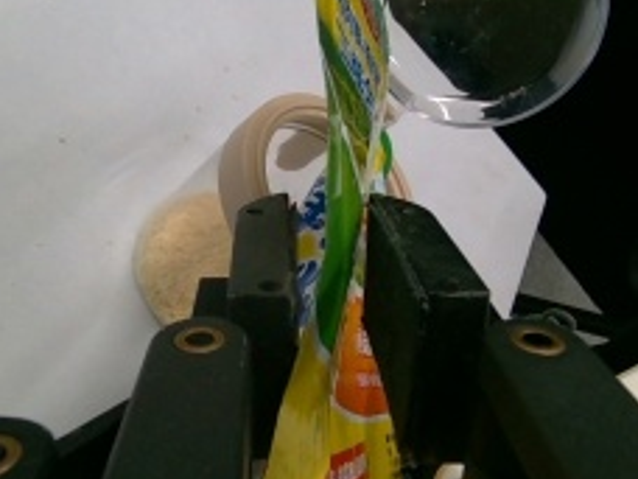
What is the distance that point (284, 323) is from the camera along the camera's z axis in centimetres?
8.1

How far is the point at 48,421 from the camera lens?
0.700 feet

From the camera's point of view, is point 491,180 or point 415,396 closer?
point 415,396

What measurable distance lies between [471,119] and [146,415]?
20.1cm

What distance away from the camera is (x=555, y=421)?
6.2cm

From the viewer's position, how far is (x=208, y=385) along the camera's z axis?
0.066m

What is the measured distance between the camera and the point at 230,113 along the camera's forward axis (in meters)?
0.327

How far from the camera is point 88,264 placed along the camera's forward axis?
24.5 cm

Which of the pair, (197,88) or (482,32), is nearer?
(482,32)

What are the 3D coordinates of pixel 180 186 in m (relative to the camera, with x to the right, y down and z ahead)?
(-0.067, -0.026, 0.288)

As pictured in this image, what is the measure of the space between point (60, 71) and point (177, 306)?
12.1 cm

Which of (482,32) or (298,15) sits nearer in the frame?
(482,32)

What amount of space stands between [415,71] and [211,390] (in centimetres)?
19.6

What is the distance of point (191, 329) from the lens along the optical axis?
0.076 meters

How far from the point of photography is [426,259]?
87 millimetres

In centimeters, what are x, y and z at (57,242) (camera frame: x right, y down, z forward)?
(-10.7, 0.1, 24.0)

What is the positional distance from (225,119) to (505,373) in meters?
0.274

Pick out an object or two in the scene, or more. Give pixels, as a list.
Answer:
- yellow pouch (345, 323)
